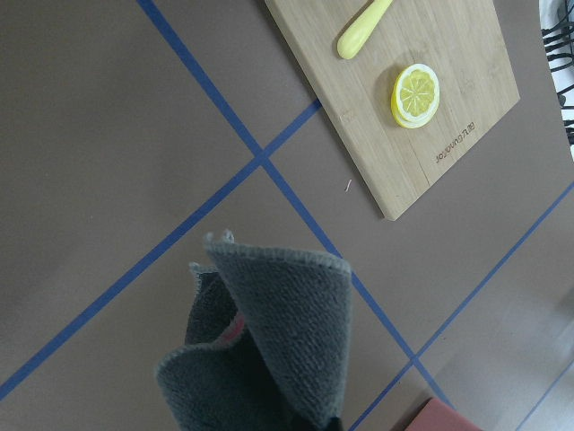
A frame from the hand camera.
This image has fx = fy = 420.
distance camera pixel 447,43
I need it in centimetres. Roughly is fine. 45 cm or so.
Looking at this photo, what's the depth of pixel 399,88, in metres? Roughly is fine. About 0.42 m.
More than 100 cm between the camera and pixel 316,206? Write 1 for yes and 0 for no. 0
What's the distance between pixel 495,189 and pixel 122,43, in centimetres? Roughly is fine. 50 cm
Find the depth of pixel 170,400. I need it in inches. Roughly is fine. It's about 6 in away.
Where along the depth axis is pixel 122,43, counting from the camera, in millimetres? Somewhere near 326 mm.
